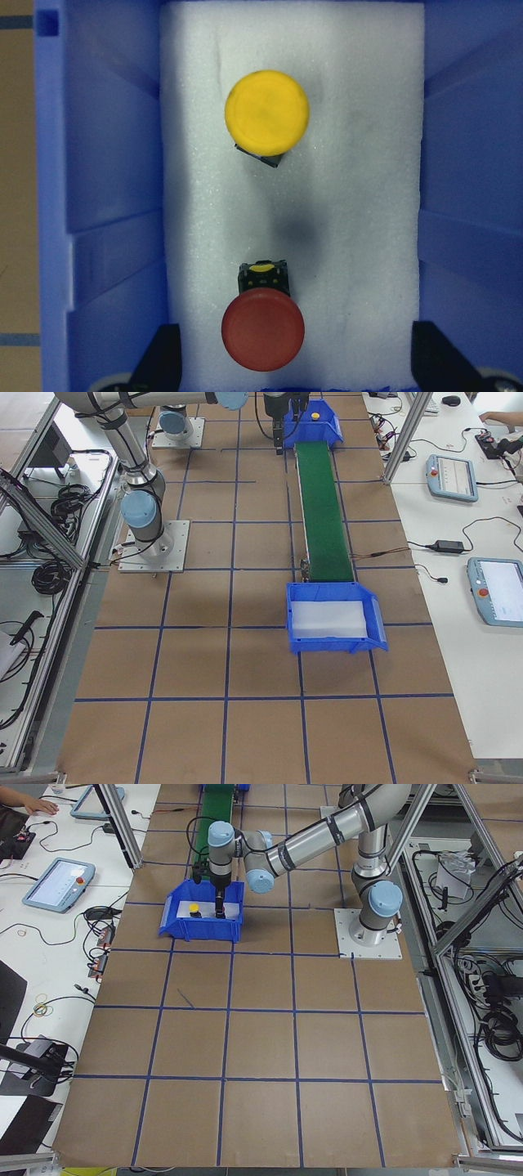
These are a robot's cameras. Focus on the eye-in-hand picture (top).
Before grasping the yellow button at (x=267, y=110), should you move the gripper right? no
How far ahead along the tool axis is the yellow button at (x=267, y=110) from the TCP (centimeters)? 2.0 cm or so.
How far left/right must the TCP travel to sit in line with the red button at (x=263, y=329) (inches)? 0.5 in to the left to line up with the red button at (x=263, y=329).
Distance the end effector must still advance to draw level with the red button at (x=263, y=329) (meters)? 0.013 m in the pointing direction.
